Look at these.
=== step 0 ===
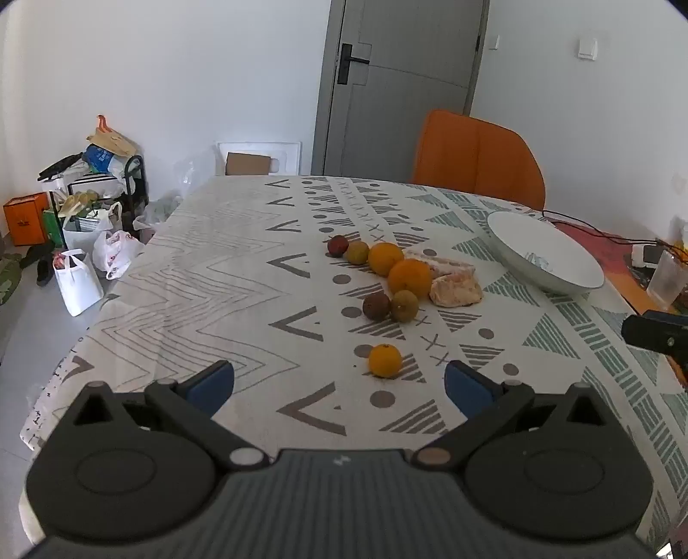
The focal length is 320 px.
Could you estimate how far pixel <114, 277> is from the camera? 124.8 centimetres
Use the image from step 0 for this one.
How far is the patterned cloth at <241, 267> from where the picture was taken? 31.9 centimetres
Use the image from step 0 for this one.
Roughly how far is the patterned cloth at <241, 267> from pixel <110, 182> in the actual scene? 163.3 centimetres
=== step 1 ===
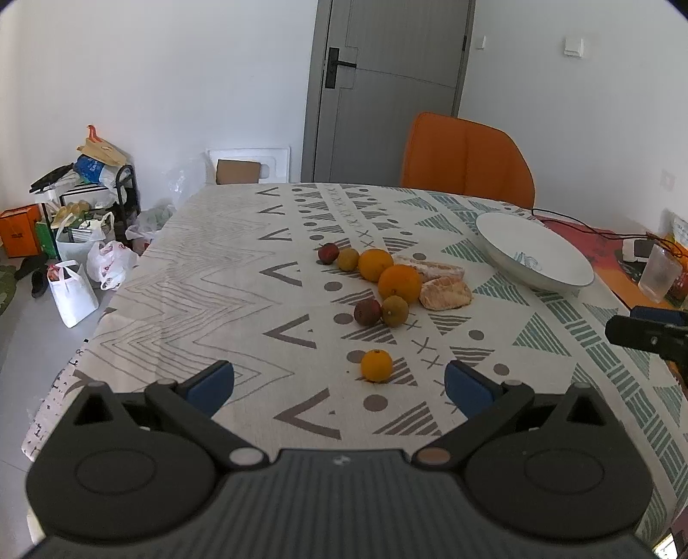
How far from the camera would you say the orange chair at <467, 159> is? 87.4 centimetres
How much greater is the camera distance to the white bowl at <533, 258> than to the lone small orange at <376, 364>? 20.8 centimetres
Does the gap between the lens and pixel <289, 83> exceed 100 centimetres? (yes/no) yes
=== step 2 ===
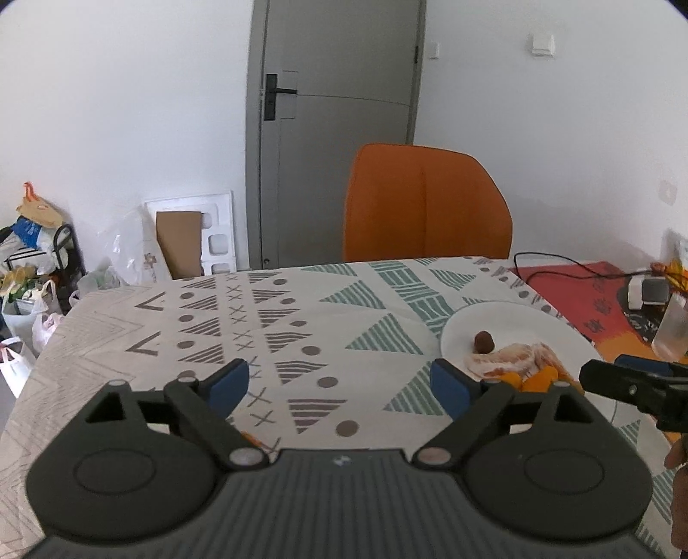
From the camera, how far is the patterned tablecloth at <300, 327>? 34.4 centimetres
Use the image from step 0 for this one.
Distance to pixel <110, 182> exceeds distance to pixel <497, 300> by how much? 100.4 centimetres
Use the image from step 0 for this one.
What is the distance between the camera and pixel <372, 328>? 27.7 centimetres
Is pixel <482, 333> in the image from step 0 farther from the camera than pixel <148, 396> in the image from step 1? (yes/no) yes
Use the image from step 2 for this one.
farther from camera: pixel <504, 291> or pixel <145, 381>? pixel <504, 291>
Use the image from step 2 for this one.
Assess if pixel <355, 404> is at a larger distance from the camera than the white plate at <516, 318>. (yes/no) no
